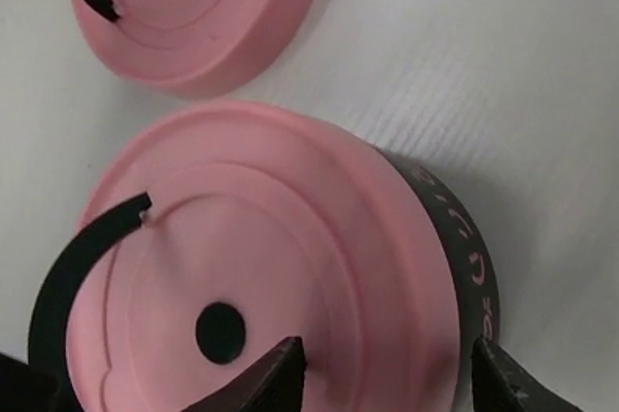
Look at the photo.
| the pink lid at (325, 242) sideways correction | left 14 millimetres |
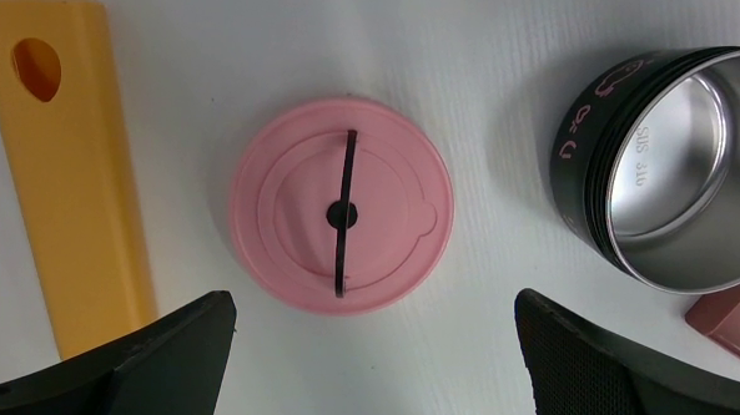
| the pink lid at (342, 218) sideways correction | left 14 millimetres |
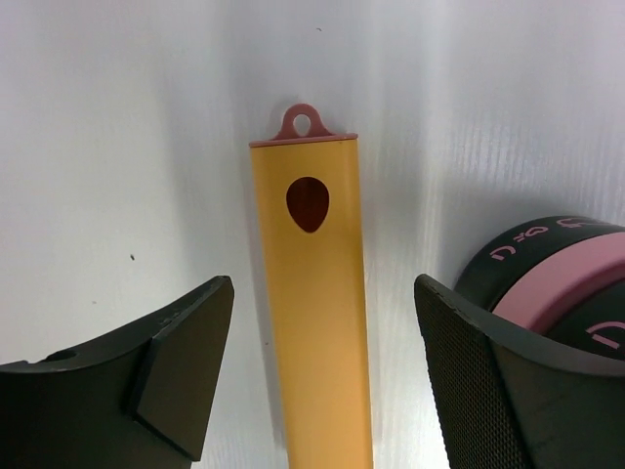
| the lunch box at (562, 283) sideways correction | right 94 millimetres |
